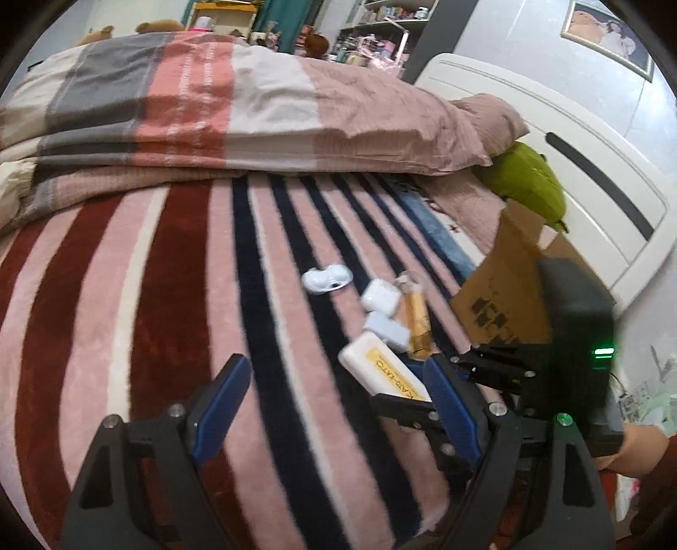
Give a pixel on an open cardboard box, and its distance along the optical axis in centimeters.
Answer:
[503,296], 26.6 centimeters

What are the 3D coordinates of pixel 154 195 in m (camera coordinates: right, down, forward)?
(-0.277, -0.137, 0.303)

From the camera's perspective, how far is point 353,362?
0.666 feet

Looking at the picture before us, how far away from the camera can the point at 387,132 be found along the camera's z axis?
44.7 centimetres

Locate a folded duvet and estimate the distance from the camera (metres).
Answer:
(212, 110), 0.316 metres

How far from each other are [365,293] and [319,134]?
30.3 cm

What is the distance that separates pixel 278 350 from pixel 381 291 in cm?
13.9

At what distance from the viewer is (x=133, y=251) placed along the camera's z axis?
0.750 feet

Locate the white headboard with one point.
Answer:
(593, 169)

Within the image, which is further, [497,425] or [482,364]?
[482,364]

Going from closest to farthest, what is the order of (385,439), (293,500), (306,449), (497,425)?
(497,425) < (293,500) < (306,449) < (385,439)

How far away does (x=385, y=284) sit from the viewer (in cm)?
31.3

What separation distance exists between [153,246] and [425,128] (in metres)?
0.562

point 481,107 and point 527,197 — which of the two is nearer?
point 481,107

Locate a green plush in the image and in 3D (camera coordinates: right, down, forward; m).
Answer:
[529, 181], at (0.557, -0.304, 0.557)

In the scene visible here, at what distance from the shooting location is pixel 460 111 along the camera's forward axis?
0.521 metres

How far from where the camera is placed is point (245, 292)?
0.253m

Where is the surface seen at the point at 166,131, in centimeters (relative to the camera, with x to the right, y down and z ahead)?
(-25.9, -23.4, 27.6)

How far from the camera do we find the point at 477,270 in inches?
12.11

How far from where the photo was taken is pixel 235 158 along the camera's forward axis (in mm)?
364

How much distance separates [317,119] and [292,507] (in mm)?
523
